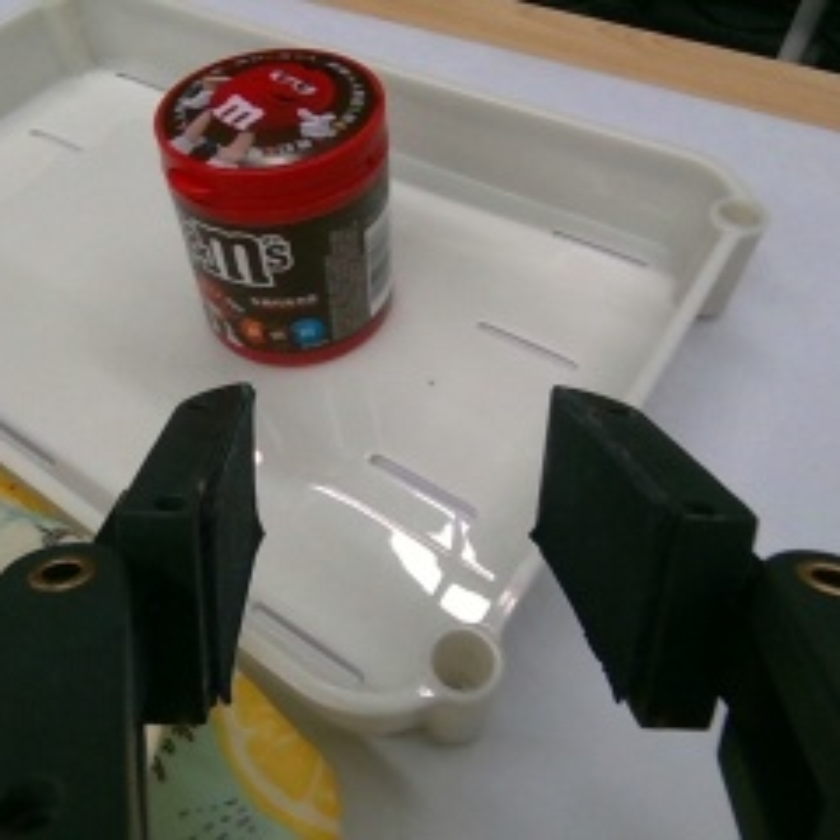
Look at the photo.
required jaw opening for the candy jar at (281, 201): 6.0 centimetres
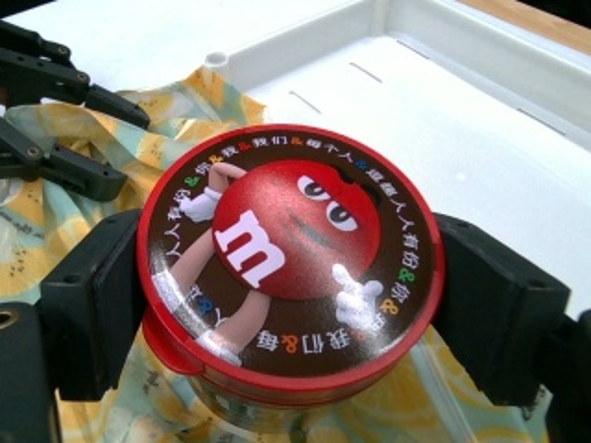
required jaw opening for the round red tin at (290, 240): 6.3 centimetres
